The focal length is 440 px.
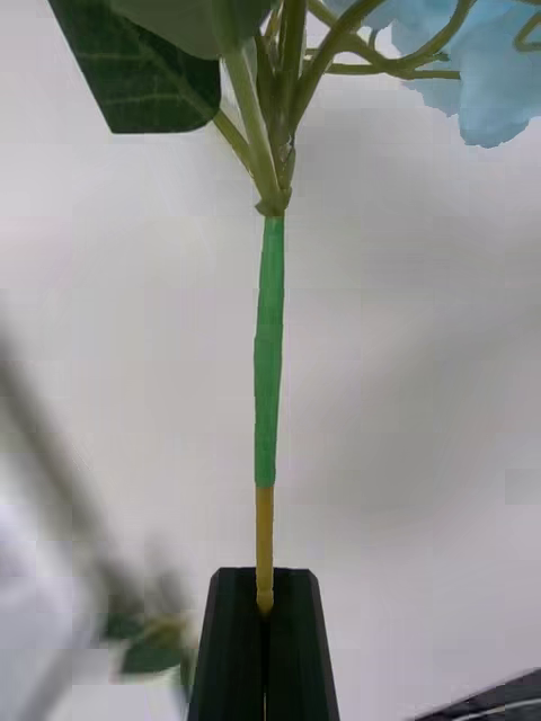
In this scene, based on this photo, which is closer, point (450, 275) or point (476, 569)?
point (450, 275)

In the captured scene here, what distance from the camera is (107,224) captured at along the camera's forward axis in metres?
0.233

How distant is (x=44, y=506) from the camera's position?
26.9 cm

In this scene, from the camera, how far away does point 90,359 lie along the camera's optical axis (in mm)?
250

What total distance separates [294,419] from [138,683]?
225 millimetres

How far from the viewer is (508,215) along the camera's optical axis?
0.818 ft

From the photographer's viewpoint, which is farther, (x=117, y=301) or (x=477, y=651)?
(x=477, y=651)

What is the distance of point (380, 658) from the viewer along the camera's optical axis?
1.061 feet

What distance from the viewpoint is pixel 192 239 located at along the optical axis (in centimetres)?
23.8

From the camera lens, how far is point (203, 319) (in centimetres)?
25.0

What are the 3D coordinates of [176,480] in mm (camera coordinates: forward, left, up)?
(273, 57, -74)

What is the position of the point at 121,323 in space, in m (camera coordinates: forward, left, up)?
(0.247, 0.082, 0.021)

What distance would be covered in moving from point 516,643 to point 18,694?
363 mm

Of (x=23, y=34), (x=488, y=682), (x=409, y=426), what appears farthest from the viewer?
(x=488, y=682)

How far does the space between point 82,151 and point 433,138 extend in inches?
7.24

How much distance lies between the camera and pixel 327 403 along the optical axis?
269 millimetres

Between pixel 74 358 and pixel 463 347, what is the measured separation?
228mm
